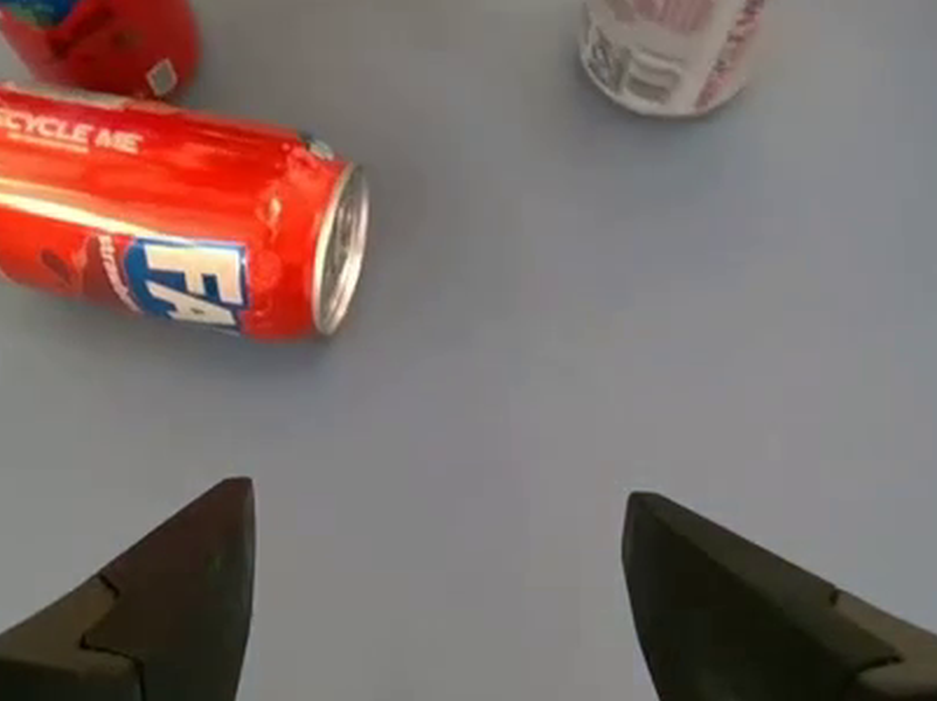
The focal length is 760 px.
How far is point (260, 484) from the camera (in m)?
0.26
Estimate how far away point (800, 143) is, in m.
0.28
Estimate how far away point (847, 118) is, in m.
0.28
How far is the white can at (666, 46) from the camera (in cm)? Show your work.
Actual size ≈ 5.9 cm
Endpoints: (580, 46), (755, 46)
Size in pixels = 755 - 580 = 175 px
Depth = focal length * actual size / size in pixels = 760 * 5.9 / 175 = 25.6 cm
